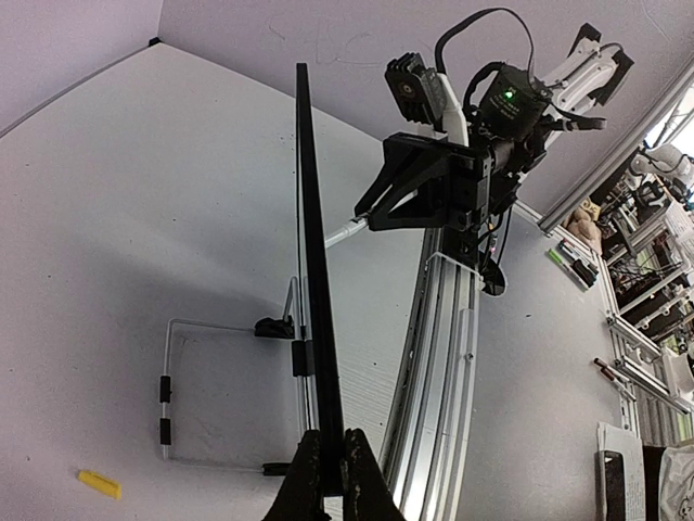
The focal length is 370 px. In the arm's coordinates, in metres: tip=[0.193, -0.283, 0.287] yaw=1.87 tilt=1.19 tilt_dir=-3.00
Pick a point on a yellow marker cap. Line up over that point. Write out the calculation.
Yellow marker cap: at (110, 487)
Going straight down, the gripper lands at: (230, 489)
Gap right in the picture ≈ -0.116 m
Gap up in the picture ≈ -0.024 m
Picture right, in the arm's axes = (cos(yaw), sin(yaw)) = (cos(1.87), sin(1.87)) = (-0.295, 0.956)
Picture up, in the arm's axes = (-sin(yaw), cos(yaw)) = (-0.956, -0.295)
Move = gap right * picture right + gap up * picture up = -0.116 * (-0.295, 0.956) + (-0.024) * (-0.956, -0.295) = (0.057, -0.104) m
Target = tip + move = (0.193, -0.283) + (0.057, -0.104) = (0.250, -0.387) m
Distance to move = sqrt(0.057^2 + (-0.104)^2) = 0.119 m
Lined up to begin with (within 0.02 m)? 0.119 >= 0.02, so no
